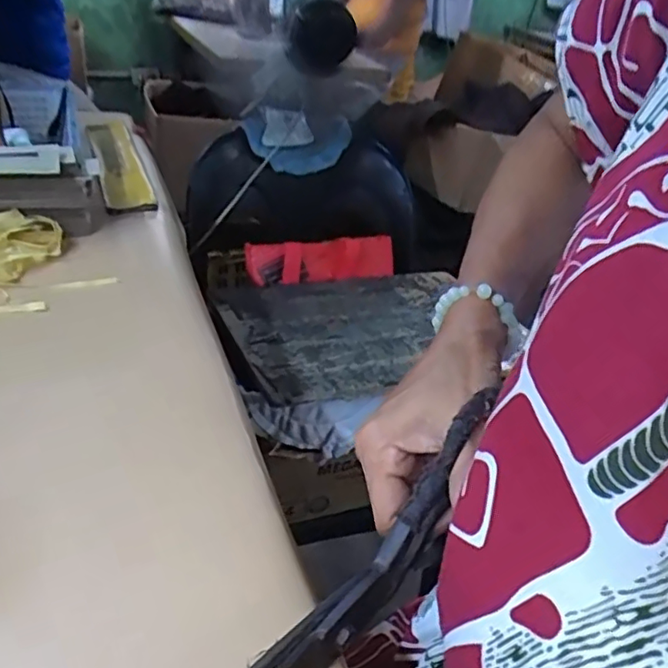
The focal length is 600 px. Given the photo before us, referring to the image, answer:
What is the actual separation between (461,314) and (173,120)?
1460 mm

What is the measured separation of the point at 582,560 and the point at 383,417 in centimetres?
13.1

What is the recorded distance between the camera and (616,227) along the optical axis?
0.176m

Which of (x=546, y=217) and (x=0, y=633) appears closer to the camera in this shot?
(x=0, y=633)

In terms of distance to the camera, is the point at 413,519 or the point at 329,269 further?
the point at 329,269

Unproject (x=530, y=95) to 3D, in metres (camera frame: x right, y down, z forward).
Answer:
(0.672, -0.814, 2.057)

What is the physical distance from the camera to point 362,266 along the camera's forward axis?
0.887 m

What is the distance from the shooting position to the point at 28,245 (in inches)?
18.50

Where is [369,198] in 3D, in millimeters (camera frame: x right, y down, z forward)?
(66, -250, 1114)

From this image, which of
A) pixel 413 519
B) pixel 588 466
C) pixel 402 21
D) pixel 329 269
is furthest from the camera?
pixel 402 21

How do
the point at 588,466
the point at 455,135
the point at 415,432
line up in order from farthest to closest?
the point at 455,135
the point at 415,432
the point at 588,466

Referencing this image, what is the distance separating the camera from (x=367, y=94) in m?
2.022

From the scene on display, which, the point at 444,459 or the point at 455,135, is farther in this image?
the point at 455,135

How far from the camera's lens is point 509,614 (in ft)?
0.590

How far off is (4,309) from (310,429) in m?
0.324

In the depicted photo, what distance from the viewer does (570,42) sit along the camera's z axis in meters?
0.287

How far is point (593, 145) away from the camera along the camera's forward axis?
0.299 metres

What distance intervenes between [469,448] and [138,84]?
2489mm

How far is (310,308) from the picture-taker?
2.560 ft

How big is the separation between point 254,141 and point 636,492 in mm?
855

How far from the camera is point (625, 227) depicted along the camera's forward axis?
0.175 meters

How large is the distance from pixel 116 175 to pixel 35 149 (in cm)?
13.2

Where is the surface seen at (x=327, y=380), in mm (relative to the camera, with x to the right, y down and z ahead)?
(-7, 49, 629)
